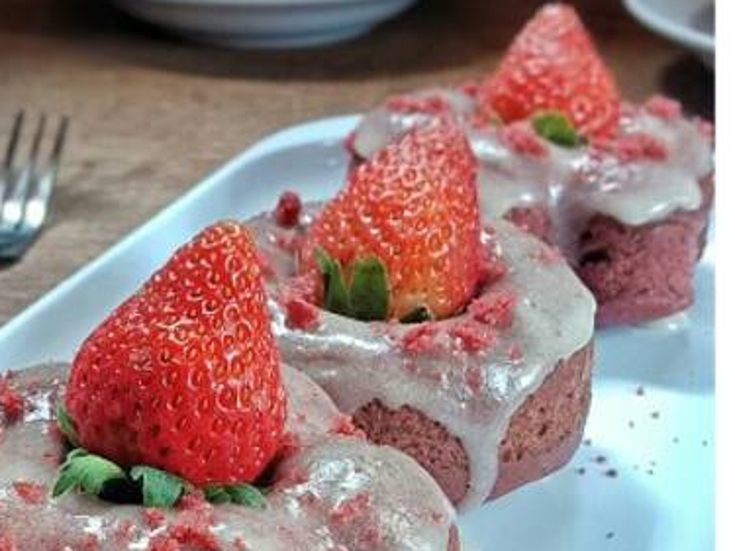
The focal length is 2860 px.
What's the depth to the glazed mini cake at <441, 318>?
Answer: Approx. 53.6 centimetres.
Measured from the camera, is point <637, 314> farther than the small white plate at <267, 10>? Write 1 for yes and 0 for no.
Answer: 0
i need the depth for the whole strawberry at <187, 369>
Answer: Approx. 45.7 centimetres.
